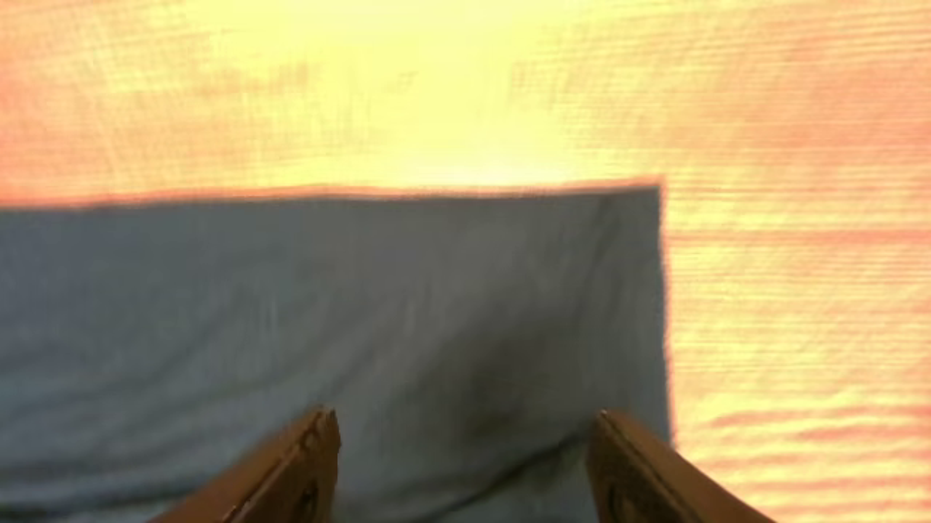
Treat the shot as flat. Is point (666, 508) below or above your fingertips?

below

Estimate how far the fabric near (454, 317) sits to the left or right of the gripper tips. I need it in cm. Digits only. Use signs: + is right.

-0.4

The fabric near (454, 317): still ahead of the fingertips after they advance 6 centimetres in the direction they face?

yes

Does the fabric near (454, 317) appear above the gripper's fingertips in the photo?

yes

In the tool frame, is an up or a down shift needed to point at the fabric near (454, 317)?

down

